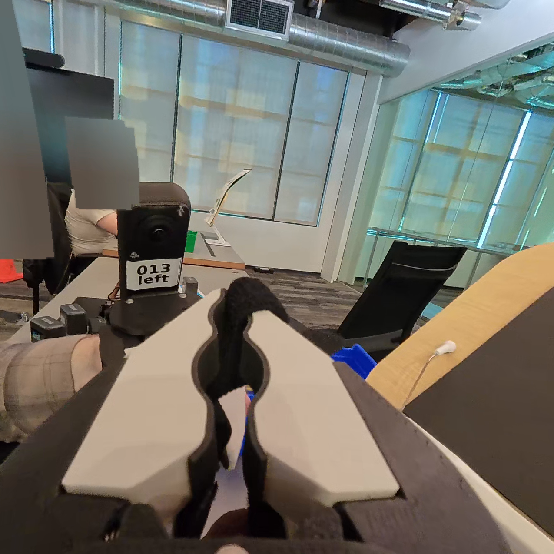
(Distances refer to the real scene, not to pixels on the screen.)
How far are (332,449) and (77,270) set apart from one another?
7.673 ft

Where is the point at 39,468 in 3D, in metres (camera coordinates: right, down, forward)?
(-0.045, 0.037, 0.056)

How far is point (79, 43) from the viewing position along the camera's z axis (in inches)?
159.68

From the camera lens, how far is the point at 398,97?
4.79m

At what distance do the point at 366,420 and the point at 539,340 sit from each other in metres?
0.26

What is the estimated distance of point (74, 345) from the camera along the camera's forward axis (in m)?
0.32

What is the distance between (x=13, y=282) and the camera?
3079mm

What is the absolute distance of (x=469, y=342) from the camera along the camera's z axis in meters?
0.30

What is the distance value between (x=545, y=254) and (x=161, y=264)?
32.8cm

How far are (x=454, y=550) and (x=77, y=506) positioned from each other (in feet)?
0.20

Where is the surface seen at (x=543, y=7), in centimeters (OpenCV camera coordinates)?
(190.2, -191.7, 324.0)

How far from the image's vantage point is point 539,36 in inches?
127.21

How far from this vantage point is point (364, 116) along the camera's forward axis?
5.28 m

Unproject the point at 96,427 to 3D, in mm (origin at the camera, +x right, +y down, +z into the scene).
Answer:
(-39, 33, 66)

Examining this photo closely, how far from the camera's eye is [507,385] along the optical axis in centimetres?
26.0

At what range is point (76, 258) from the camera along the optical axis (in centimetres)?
199.6
